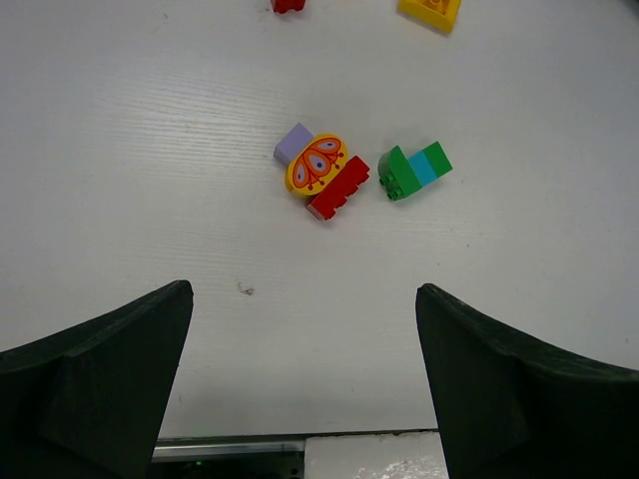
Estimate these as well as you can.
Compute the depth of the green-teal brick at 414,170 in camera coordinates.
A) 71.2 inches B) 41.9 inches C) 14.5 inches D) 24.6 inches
C) 14.5 inches
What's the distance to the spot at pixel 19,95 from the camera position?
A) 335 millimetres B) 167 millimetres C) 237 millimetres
A) 335 millimetres
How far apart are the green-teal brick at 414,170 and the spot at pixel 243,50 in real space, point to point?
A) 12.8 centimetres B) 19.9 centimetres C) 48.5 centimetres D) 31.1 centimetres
B) 19.9 centimetres
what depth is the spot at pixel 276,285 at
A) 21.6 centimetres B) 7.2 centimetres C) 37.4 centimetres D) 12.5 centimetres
C) 37.4 centimetres
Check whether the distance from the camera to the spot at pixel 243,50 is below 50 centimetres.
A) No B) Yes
B) Yes
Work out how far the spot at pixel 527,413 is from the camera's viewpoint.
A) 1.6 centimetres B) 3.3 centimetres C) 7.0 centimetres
C) 7.0 centimetres
